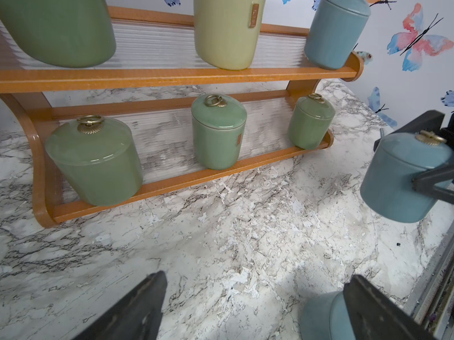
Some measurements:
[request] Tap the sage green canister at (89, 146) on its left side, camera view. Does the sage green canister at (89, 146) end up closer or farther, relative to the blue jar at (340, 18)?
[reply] closer
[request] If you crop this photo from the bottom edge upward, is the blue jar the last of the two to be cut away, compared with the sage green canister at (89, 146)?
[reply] yes
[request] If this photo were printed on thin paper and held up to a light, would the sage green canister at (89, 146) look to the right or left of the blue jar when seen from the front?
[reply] left
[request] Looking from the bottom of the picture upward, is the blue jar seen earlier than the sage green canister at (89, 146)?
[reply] no
